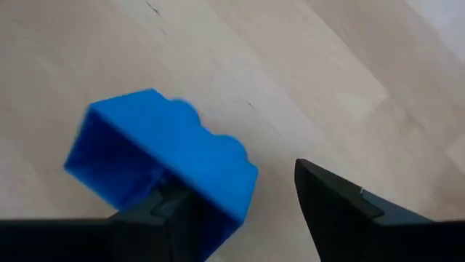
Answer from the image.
To line up with the block at pixel (163,156), the gripper must shift left.
To line the gripper up with the block at pixel (163,156) in its own frame, it must move 1.9 centimeters up.
